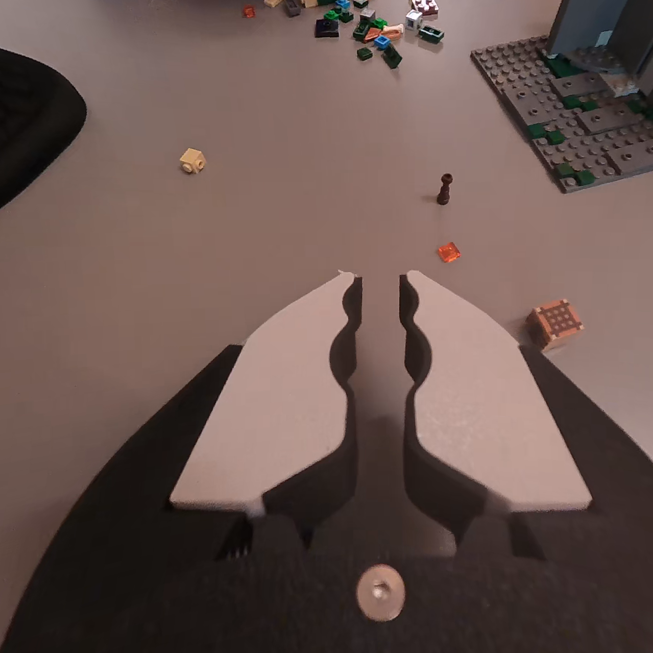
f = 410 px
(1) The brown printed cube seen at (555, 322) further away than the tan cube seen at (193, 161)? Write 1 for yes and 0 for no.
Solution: 0
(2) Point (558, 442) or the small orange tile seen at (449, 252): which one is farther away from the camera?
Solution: the small orange tile seen at (449, 252)
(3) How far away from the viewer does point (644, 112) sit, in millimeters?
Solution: 214 mm
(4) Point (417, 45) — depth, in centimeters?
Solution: 26.7 cm
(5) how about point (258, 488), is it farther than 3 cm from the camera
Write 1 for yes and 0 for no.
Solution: 1
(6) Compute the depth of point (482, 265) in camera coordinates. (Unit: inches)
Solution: 7.6 in
